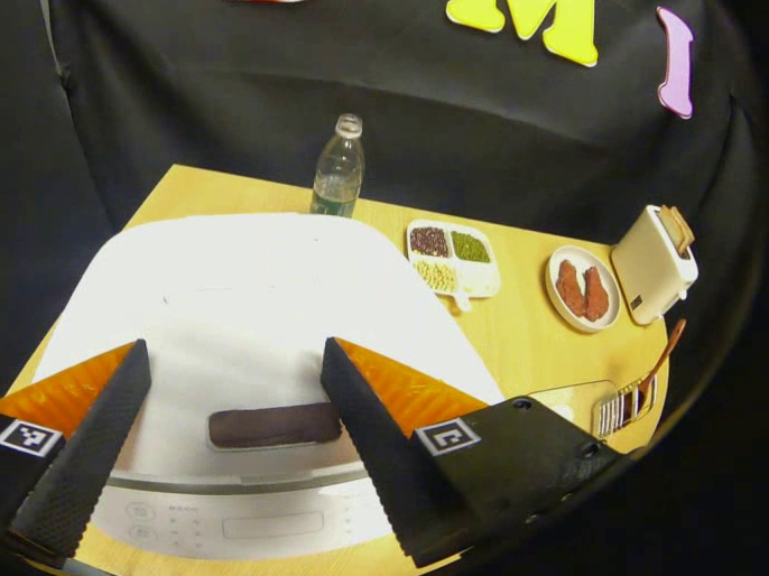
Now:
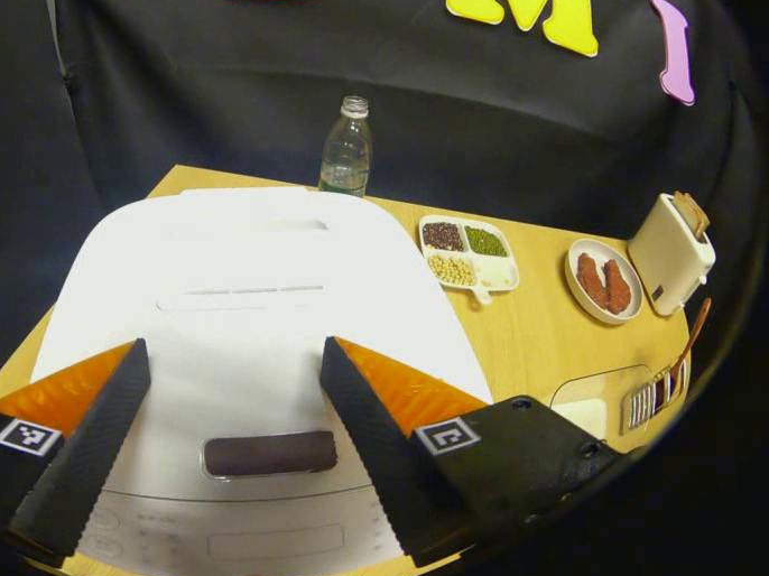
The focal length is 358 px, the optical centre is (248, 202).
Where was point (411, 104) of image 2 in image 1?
[406, 109]
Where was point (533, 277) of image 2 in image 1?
[513, 284]
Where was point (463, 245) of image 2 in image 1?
[448, 251]
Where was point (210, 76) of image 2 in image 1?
[206, 79]
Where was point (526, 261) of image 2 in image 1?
[508, 268]
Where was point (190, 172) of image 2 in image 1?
[187, 171]
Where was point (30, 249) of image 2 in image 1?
[32, 247]
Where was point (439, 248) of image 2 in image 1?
[425, 253]
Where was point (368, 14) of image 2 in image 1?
[366, 19]
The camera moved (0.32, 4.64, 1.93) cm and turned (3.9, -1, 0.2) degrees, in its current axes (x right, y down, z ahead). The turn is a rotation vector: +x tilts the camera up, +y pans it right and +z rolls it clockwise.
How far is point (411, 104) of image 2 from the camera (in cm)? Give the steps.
Same point in image 1: (406, 109)
Lens distortion: too large to triangulate
Depth ≈ 56.6 cm
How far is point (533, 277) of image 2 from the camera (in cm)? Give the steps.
Same point in image 1: (513, 284)
Lens distortion: too large to triangulate
Depth ≈ 39.9 cm
